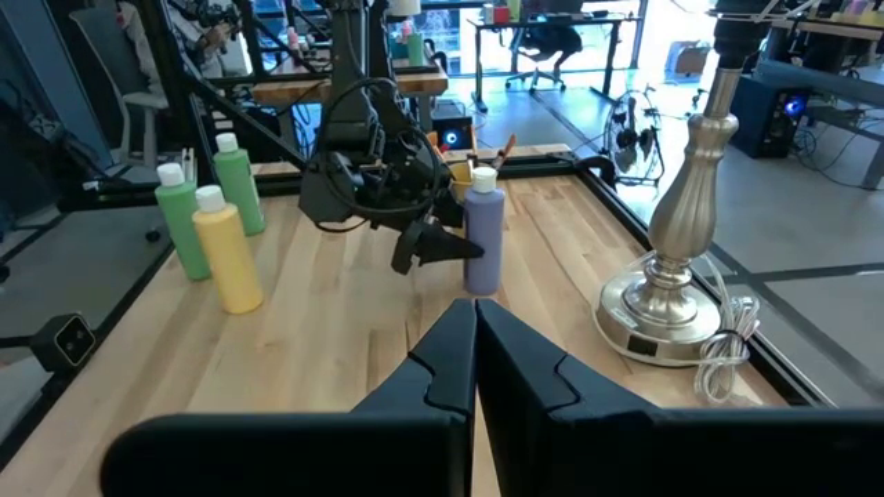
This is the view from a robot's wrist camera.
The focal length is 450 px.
- Horizontal direction for moving the blue bottle seen at (484, 199) to the green bottle seen at (231, 158)? (left/right)
- Left
- Based on the photo, is the yellow paint bottle seen at (216, 218) too wide to grip with fingers that open to 9.3 cm?
- No
- From the camera's view, to reach the blue bottle seen at (484, 199), which way must the yellow paint bottle seen at (216, 218) travel horizontally?
- Right
